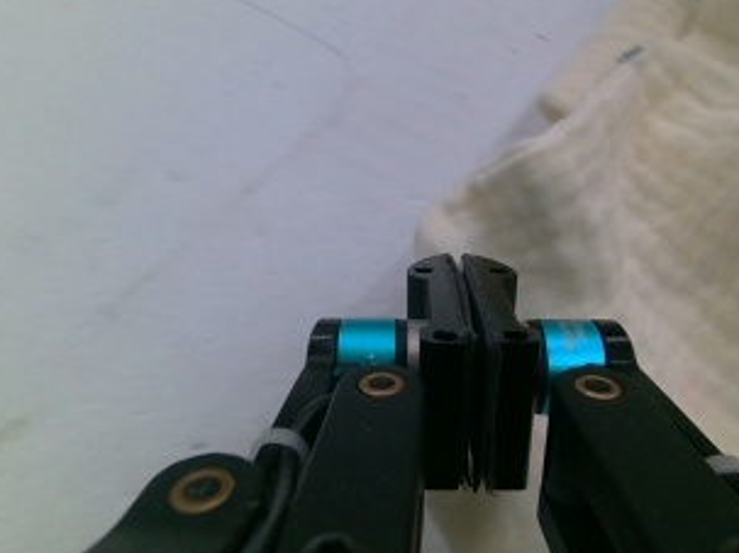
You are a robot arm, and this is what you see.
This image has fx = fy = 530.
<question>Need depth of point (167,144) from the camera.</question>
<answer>7.2 in</answer>
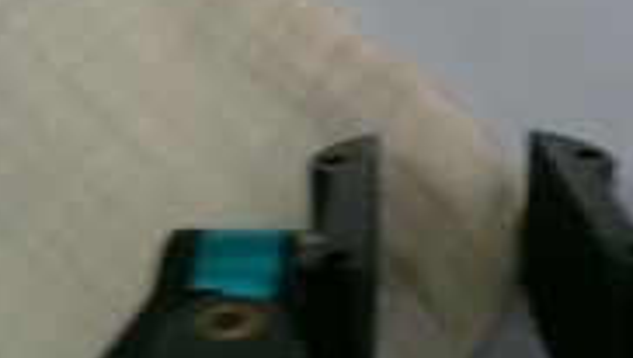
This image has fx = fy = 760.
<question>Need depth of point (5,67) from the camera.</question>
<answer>5.5 in</answer>
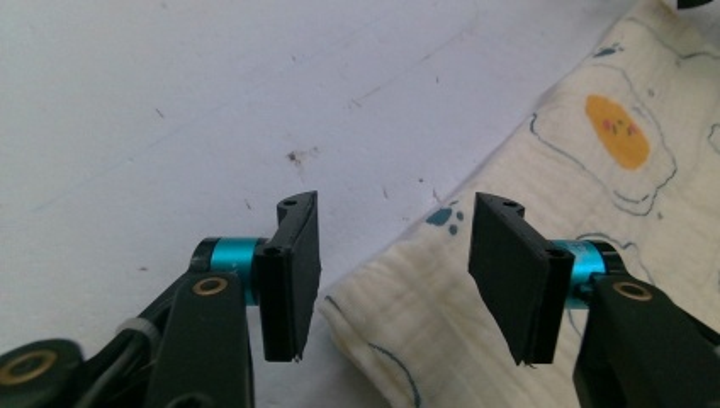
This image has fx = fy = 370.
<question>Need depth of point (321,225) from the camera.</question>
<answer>5.3 in</answer>
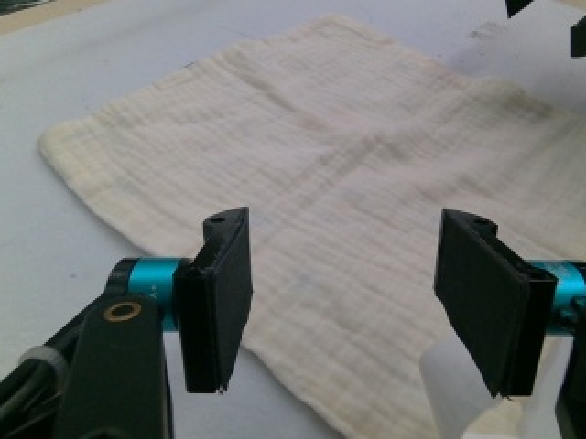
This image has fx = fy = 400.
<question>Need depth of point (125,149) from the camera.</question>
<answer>9.9 in</answer>
